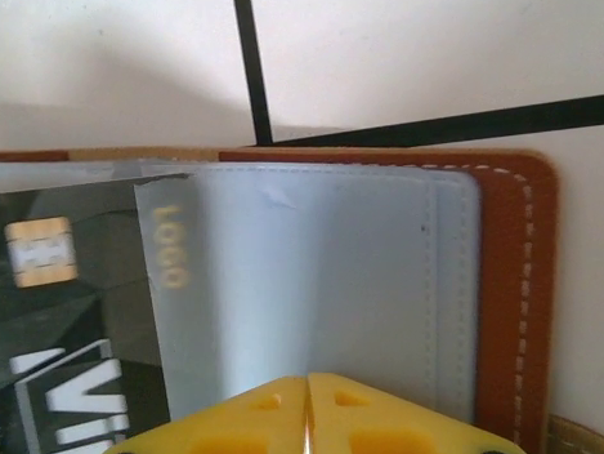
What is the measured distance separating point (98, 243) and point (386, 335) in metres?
0.05

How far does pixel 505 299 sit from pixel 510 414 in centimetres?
1.8

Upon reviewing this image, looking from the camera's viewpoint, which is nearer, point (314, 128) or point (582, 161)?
point (582, 161)

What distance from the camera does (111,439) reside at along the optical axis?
9.4 cm

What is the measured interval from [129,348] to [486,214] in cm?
6.5

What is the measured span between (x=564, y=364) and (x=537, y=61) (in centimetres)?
4.4

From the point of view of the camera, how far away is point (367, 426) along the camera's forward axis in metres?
0.07

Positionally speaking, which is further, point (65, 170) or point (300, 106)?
point (65, 170)

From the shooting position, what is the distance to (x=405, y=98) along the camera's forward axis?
8.0cm

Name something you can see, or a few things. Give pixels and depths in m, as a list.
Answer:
- card holder (504, 261): 0.073 m

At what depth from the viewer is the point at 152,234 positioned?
3.59 inches

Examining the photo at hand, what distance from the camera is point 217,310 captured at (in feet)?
0.32

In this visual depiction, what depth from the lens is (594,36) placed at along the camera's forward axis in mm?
65

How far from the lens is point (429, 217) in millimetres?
76

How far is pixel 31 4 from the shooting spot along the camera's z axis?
0.12 m

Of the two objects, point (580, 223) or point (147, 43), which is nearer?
point (580, 223)

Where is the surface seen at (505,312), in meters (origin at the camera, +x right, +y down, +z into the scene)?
(0.030, 0.012, 0.074)

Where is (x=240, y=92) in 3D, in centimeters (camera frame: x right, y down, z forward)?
(-1.2, -2.6, 9.6)
